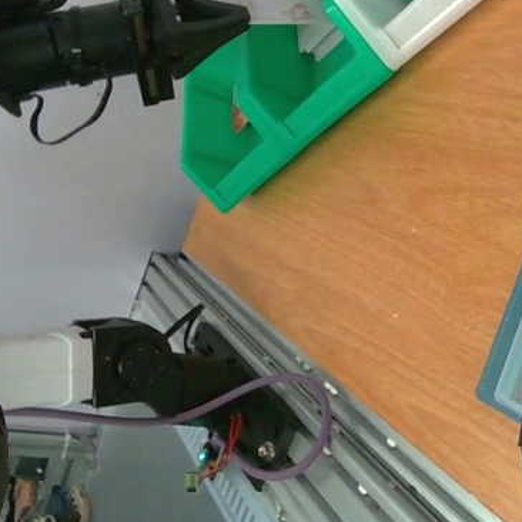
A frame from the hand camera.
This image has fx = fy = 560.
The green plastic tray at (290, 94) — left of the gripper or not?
No
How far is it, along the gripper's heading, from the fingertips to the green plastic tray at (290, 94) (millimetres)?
Approximately 445 mm
